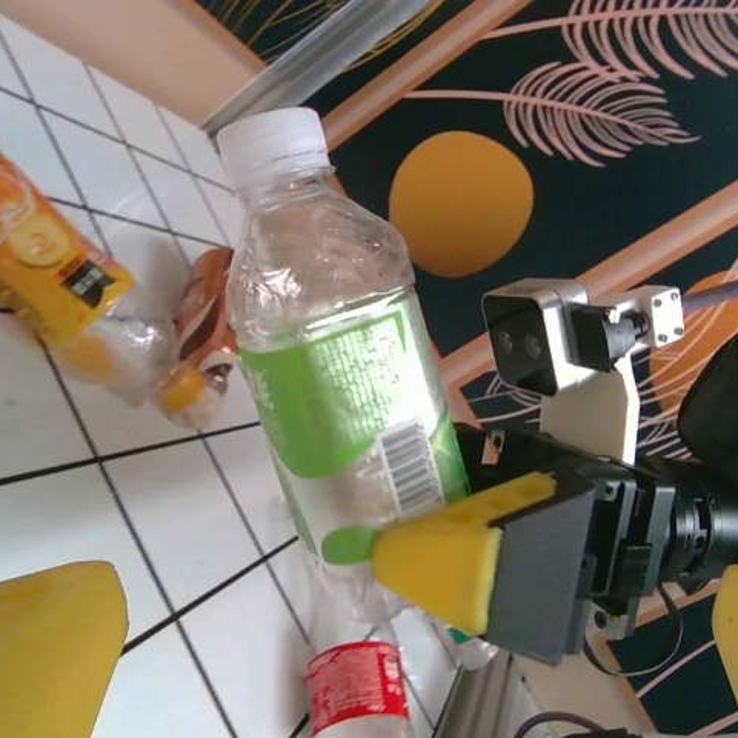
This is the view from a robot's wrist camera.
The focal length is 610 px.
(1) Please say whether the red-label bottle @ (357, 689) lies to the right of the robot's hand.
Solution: No
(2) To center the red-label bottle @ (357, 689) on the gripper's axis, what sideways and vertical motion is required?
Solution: Left by 0.035 meters, down by 0.264 meters
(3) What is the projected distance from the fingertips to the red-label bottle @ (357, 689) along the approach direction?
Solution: About 0.174 meters
